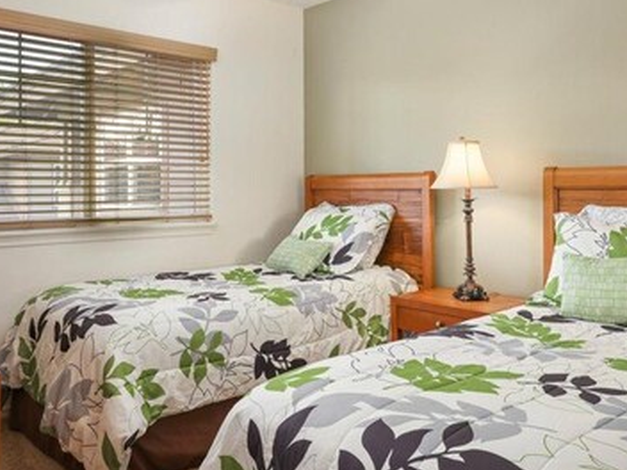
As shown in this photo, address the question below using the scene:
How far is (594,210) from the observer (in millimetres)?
2556

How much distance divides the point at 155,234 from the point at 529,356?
2.34m

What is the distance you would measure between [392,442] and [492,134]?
2.30 metres

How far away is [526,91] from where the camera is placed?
3.02 m

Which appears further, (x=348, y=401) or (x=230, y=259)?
(x=230, y=259)

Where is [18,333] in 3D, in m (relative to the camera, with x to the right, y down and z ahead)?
(-1.37, 0.45, 2.71)

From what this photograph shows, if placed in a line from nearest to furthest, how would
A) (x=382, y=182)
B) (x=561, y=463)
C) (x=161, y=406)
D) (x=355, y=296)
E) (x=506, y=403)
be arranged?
(x=561, y=463) < (x=506, y=403) < (x=161, y=406) < (x=355, y=296) < (x=382, y=182)

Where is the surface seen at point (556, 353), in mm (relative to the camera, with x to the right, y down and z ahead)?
(716, 344, 1802)

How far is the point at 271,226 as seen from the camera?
13.4 ft

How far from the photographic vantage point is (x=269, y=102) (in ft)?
13.1

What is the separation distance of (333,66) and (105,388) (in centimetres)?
268

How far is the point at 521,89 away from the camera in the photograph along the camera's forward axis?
3.03 metres

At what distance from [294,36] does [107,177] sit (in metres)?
1.75

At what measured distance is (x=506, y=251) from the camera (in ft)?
10.4

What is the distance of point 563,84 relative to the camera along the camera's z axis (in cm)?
288

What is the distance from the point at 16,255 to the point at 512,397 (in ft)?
8.13

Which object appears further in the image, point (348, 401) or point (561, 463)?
point (348, 401)

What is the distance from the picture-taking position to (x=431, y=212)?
3445 millimetres

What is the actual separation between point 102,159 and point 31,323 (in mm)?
1000

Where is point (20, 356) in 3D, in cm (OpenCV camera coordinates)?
(-133, 55, 266)

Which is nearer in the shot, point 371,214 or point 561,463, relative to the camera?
point 561,463

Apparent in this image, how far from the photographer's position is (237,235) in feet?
12.8

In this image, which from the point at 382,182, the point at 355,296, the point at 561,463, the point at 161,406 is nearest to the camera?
the point at 561,463
